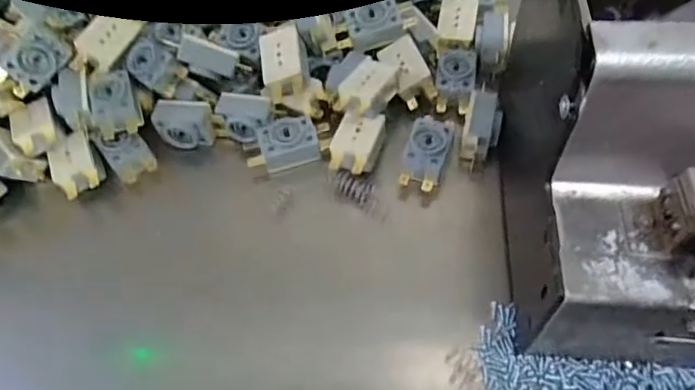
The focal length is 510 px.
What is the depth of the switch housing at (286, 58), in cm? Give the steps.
Edges: (279, 27), (288, 95)
Real size ~ 4.5 cm
Size in pixels = sqrt((288 - 279)**2 + (95 - 27)**2) = 69 px
Depth = focal length * real size / size in pixels = 510 * 4.5 / 69 = 33.3 cm
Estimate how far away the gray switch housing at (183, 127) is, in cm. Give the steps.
Edges: (151, 121), (212, 121)
Real size ~ 4.2 cm
Size in pixels = 212 - 151 = 61 px
Depth = focal length * real size / size in pixels = 510 * 4.2 / 61 = 35.1 cm
